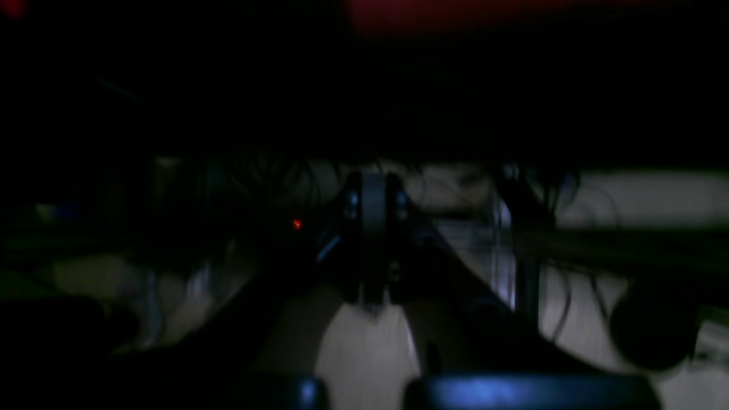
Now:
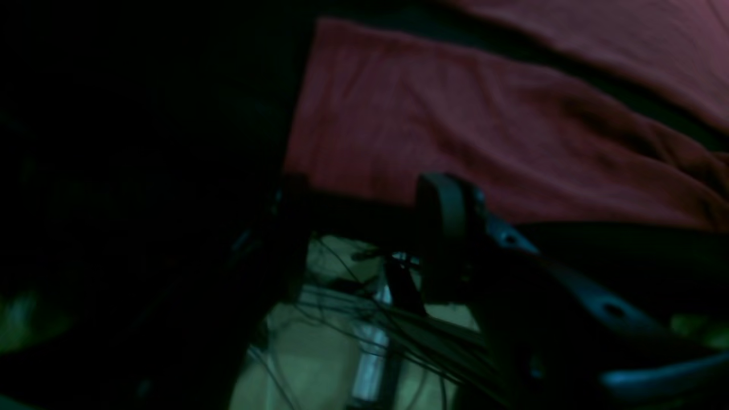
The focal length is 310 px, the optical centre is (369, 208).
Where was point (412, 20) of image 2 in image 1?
out of view
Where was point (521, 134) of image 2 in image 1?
out of view
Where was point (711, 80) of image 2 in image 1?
out of view
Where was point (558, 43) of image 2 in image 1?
out of view
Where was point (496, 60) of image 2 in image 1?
out of view
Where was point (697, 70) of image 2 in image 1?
out of view
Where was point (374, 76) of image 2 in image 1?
out of view
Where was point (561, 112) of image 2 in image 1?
out of view
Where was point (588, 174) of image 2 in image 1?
out of view
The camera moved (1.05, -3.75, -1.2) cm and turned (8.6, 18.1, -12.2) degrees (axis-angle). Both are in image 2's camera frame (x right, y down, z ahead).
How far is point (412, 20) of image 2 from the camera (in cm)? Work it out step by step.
In image 1: out of view, so can't triangulate
Depth by eye ~ 19.2 cm
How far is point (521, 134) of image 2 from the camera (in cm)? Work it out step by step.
In image 1: out of view, so can't triangulate
Depth by eye ~ 18.6 cm
